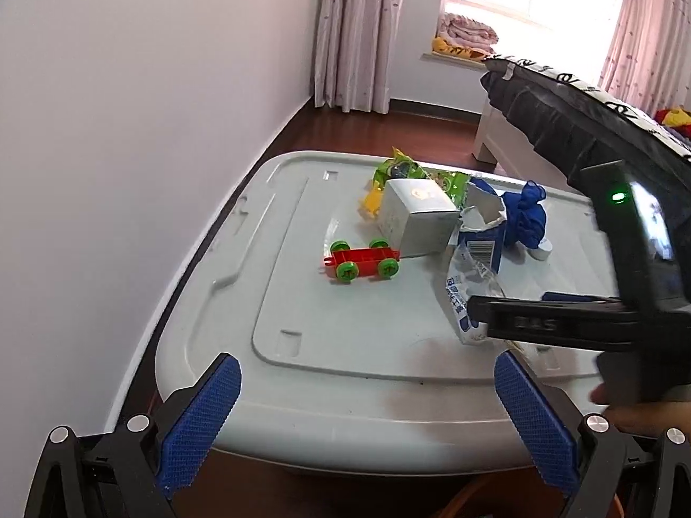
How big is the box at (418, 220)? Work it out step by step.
Real size ≈ 8.4 cm
Opposite edges: (418, 179), (418, 255)
Apparent size = 255 - 179 = 76 px
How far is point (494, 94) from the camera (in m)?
1.205
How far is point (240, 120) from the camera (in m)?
0.850
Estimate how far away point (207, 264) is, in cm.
28.8
